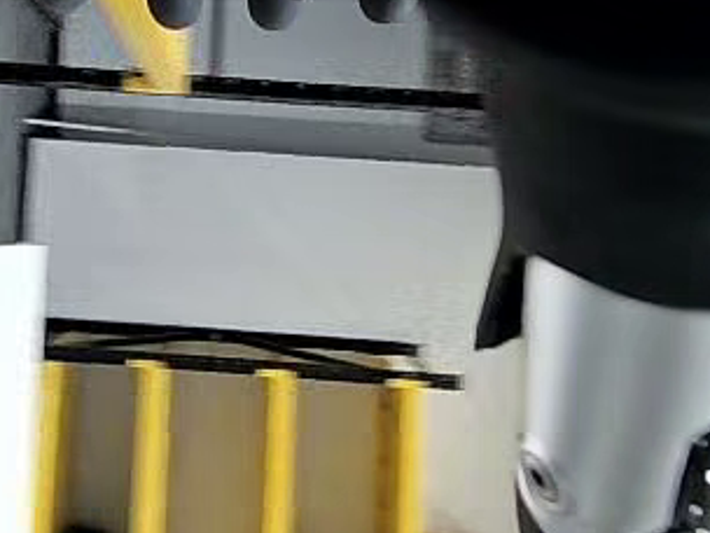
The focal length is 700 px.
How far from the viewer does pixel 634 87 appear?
0.079 metres

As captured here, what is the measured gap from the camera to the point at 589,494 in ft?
0.562

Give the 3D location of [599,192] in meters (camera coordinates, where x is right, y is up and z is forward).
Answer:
(0.031, 0.010, 0.096)

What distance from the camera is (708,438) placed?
14.8 centimetres

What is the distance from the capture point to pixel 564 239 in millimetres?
109

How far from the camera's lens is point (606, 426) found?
14.8 centimetres

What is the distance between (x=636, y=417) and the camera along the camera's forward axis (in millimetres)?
142

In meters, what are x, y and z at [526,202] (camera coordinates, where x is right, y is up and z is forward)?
(0.025, 0.010, 0.107)

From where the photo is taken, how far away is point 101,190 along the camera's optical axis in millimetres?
2291

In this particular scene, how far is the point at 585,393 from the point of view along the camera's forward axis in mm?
142

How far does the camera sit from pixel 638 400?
138 mm
